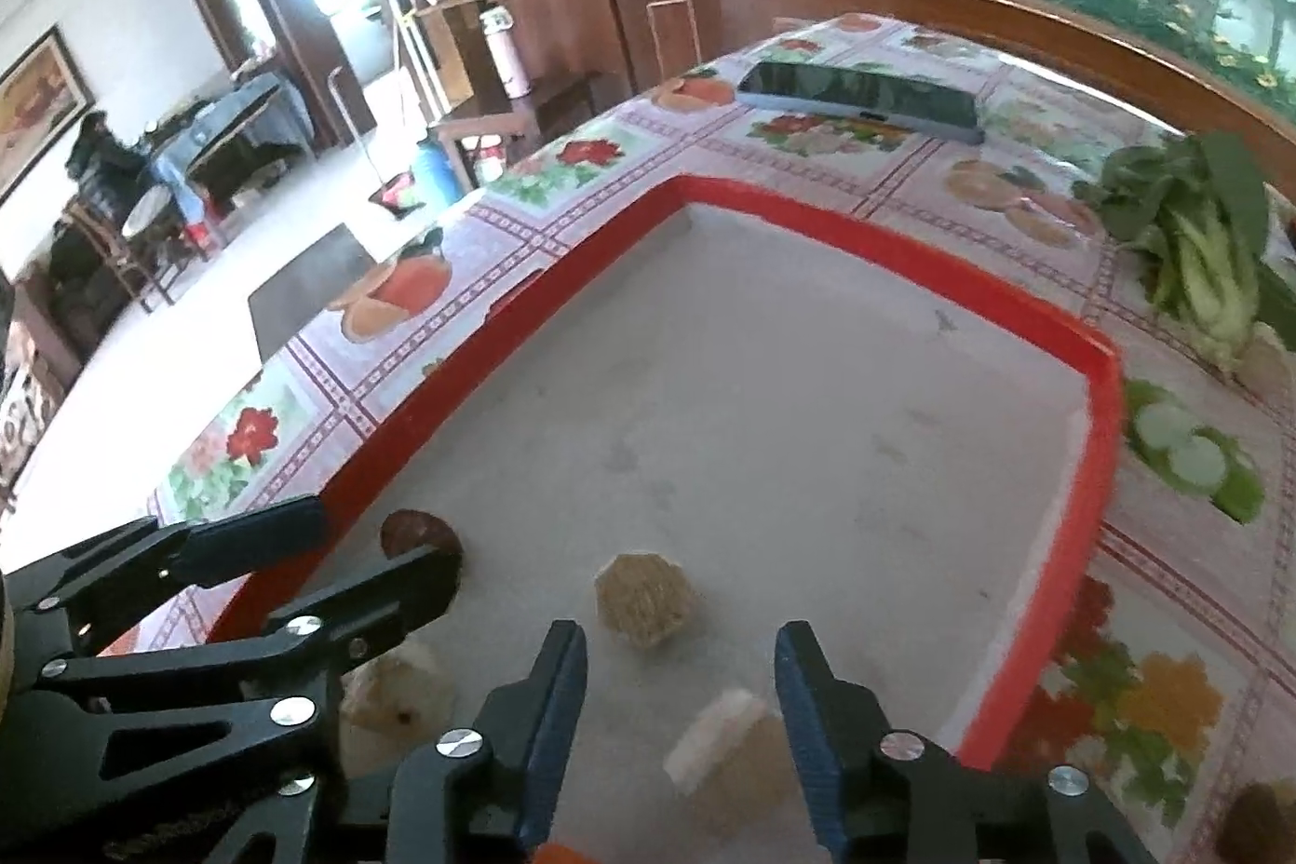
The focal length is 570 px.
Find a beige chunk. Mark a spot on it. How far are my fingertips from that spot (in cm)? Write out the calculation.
Where the fingertips would meet: pixel (677, 647), depth ≈ 12.9 cm
Beige chunk: pixel (643, 597), depth ≈ 14.0 cm
Ahead = object depth - fingertip depth = 14.0 - 12.9 = 1.1 cm
Right of the fingertips ≈ -0.8 cm
Down from the fingertips ≈ -1.0 cm
Straight-line distance = sqrt(ahead^2 + right^2 + down^2) = sqrt(1.1^2 + (-0.8)^2 + (-1.0)^2) = 1.7 cm
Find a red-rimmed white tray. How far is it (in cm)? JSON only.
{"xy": [861, 437], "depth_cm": 17.9}
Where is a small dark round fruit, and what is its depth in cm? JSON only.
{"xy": [406, 529], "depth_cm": 17.2}
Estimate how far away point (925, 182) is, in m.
0.25
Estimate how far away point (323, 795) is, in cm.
6.4
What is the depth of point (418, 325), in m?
0.24
